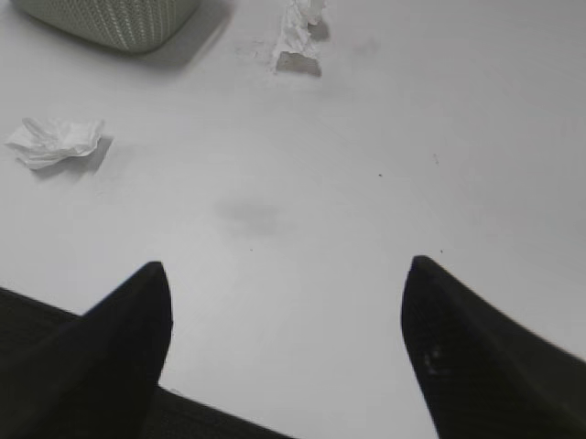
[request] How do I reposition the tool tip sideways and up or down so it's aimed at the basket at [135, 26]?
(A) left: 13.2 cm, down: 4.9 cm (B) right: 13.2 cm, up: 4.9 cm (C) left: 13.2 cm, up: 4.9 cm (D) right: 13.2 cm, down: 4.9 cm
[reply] C
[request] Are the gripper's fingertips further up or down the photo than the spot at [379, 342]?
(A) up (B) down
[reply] A
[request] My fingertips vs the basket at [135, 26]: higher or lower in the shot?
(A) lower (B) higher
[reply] A
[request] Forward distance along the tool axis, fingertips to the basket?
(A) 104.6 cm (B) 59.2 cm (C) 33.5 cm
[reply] C
